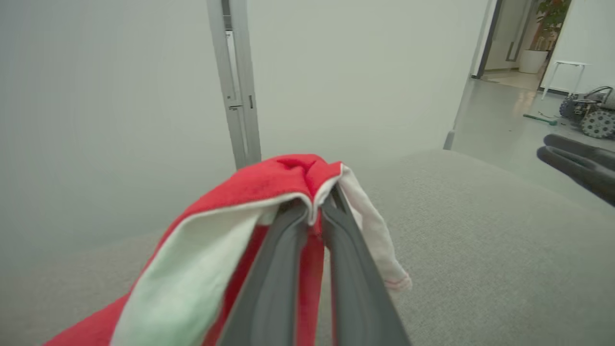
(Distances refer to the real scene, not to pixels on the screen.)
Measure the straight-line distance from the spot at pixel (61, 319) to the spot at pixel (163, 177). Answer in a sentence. As the crow flies, the spot at pixel (61, 319) to the spot at pixel (163, 177) is 407 mm.
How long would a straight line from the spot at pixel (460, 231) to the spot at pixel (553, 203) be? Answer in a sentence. The distance separating the spot at pixel (460, 231) and the spot at pixel (553, 203) is roughly 242 mm.
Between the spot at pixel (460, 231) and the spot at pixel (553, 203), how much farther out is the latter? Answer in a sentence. Relative to the spot at pixel (460, 231), the spot at pixel (553, 203) is further back by 65 mm.
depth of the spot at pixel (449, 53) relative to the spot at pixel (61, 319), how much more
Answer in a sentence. The depth of the spot at pixel (449, 53) exceeds that of the spot at pixel (61, 319) by 621 mm.
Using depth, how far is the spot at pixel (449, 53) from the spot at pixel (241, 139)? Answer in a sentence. The spot at pixel (241, 139) lies at a distance from the spot at pixel (449, 53) of about 825 mm.
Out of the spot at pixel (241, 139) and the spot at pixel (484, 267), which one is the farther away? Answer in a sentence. Given the spot at pixel (241, 139) and the spot at pixel (484, 267), the farther one from the lens is the spot at pixel (241, 139).
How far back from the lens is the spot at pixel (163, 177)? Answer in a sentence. The z-distance from the camera to the spot at pixel (163, 177) is 613 mm.
